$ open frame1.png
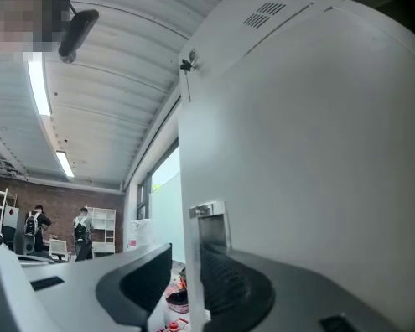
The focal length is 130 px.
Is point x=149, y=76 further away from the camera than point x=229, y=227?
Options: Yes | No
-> Yes
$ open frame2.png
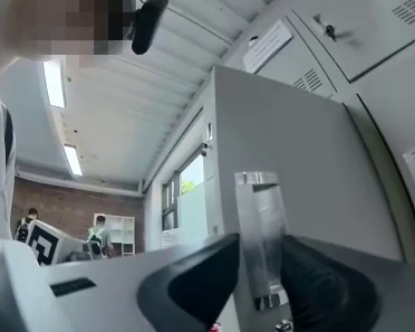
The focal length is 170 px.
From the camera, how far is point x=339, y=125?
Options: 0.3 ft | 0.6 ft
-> 0.6 ft
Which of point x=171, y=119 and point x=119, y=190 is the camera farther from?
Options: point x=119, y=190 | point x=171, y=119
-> point x=119, y=190
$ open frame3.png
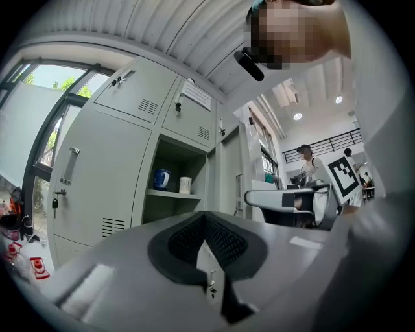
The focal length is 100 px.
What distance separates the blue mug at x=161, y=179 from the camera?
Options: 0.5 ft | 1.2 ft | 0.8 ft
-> 1.2 ft
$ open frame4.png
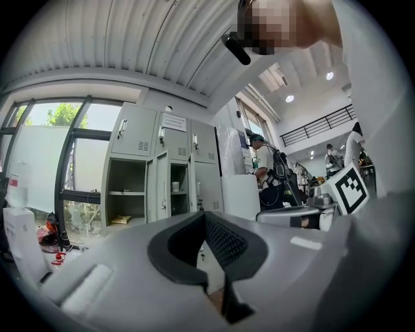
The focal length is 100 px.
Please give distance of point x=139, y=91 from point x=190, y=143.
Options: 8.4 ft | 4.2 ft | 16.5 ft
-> 4.2 ft
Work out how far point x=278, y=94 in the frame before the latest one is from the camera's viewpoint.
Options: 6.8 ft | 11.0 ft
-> 11.0 ft
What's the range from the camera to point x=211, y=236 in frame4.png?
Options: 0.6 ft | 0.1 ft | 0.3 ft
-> 0.3 ft
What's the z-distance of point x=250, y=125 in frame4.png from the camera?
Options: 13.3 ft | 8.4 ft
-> 13.3 ft
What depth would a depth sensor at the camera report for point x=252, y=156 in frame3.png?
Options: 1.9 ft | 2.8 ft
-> 2.8 ft
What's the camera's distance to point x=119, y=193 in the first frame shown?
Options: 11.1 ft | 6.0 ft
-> 11.1 ft
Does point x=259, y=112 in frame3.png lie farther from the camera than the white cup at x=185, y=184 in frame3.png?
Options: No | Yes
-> Yes
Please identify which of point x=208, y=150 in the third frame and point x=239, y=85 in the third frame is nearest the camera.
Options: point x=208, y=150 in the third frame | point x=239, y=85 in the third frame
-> point x=208, y=150 in the third frame
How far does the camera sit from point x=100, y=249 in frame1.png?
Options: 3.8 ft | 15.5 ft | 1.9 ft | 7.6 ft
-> 7.6 ft
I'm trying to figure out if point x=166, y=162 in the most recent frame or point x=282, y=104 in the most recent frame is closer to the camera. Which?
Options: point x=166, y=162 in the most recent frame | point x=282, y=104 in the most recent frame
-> point x=166, y=162 in the most recent frame
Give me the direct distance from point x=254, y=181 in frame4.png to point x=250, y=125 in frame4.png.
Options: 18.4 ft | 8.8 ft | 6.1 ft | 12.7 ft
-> 12.7 ft
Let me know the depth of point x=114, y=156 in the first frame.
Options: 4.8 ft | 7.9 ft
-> 7.9 ft
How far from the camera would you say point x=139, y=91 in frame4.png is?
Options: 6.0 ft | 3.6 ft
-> 3.6 ft
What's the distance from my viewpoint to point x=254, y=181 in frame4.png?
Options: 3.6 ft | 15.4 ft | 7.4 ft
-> 3.6 ft
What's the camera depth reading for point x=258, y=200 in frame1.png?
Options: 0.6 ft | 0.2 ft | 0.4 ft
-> 0.4 ft
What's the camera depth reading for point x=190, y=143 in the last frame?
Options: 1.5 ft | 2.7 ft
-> 2.7 ft
